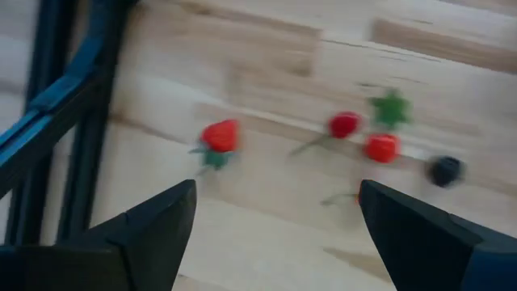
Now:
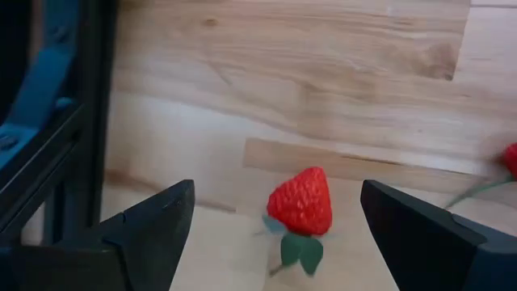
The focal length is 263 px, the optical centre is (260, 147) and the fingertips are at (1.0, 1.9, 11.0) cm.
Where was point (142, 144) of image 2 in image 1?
[135, 99]
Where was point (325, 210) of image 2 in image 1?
[233, 141]
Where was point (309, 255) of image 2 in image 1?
[220, 162]
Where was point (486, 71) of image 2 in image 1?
[327, 75]
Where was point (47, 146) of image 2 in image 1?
[81, 93]
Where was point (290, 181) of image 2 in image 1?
[216, 125]
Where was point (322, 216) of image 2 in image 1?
[230, 143]
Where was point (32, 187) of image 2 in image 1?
[72, 113]
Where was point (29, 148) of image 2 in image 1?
[76, 89]
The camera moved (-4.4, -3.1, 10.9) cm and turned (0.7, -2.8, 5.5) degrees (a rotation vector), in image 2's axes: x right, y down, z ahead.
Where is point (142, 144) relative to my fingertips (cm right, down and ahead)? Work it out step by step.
Match in image 1: (135, 99)
Lens distortion: small
With the camera's turn undone = (135, 99) rotated by (-0.7, 2.8, -5.5) degrees = (147, 115)
Shift in y = 115 − 144 = -29 px
Pixels from centre = 115 − 147 = -32 px
Depth = (focal length × move down − pixels from centre × move ahead) ÷ shift = (263 × (-3.1) − (-32) × 10.9) ÷ (-29) = (-815.3 − (-348.8)) ÷ (-29) = -466.5 ÷ (-29) = 16.1 cm
Right of the camera = (x − centre x) × depth ÷ focal length = (142 − 260) × 16.1 ÷ 263 = -7.2 cm
Down from the camera = (y − centre y) × depth ÷ focal length = (144 − 147) × 16.1 ÷ 263 = -0.2 cm
From the fingertips = (right, down, depth) − fingertips = (-7.2, -0.2, 16.1) − (1.0, 1.9, 11.0) = (-8.2, -2.1, 5.1) cm
If I closed now, would that point be between the fingertips? no
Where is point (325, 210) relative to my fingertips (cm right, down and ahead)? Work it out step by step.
Match in image 1: (233, 141)
Lens distortion: small
With the camera's turn undone = (233, 141) rotated by (-0.7, 2.8, -5.5) degrees = (246, 146)
Shift in x = 246 − 325 = -79 px
Pixels from centre = 246 − 260 = -14 px
Depth = (focal length × move right − pixels from centre × move ahead) ÷ shift = (263 × (-4.4) − (-14) × 10.9) ÷ (-79) = (-1157.2 − (-152.6)) ÷ (-79) = -1004.6 ÷ (-79) = 12.7 cm
Right of the camera = (x − centre x) × depth ÷ focal length = (325 − 260) × 12.7 ÷ 263 = 3.1 cm
Down from the camera = (y − centre y) × depth ÷ focal length = (210 − 147) × 12.7 ÷ 263 = 3.0 cm
From the fingertips = (right, down, depth) − fingertips = (3.1, 3.0, 12.7) − (1.0, 1.9, 11.0) = (2.1, 1.1, 1.7) cm
If I closed now, would that point be between the fingertips? maybe
